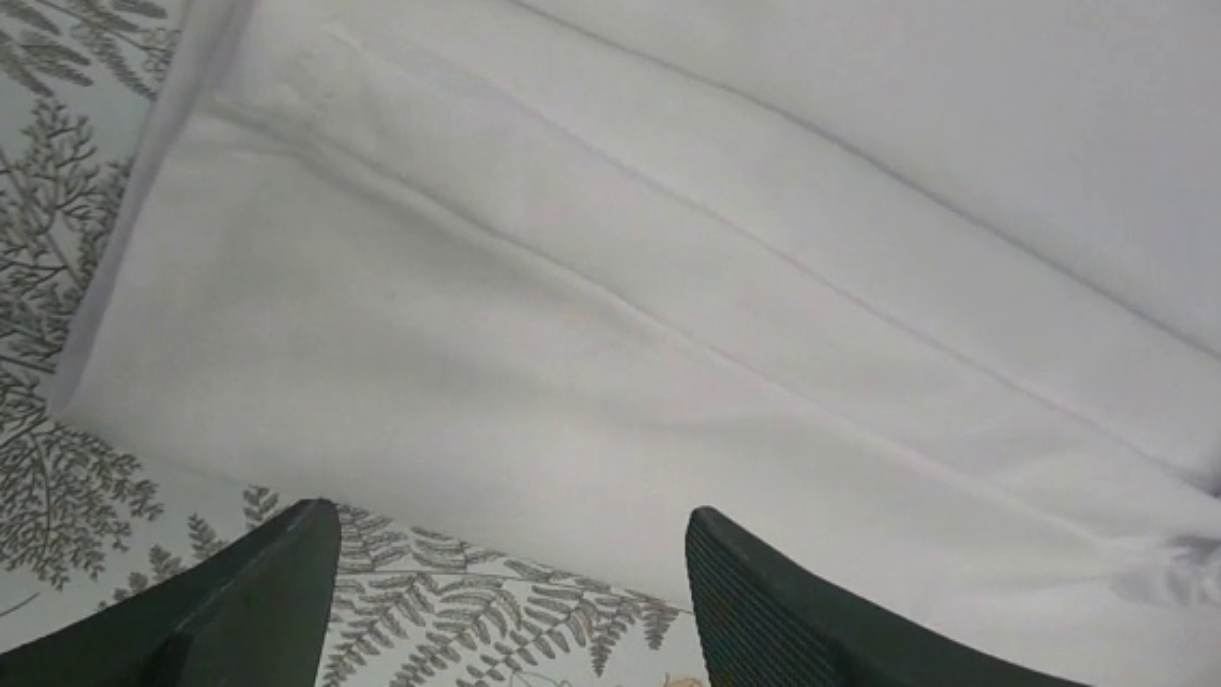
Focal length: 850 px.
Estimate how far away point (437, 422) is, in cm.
20.5
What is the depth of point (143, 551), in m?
0.20
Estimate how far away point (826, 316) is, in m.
0.23
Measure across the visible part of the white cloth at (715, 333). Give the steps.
Actual size ≈ 12.8 cm
Opposite edges: (621, 581), (795, 125)
Size in pixels = √((795 − 621)² + (581 − 125)²) = 488 px
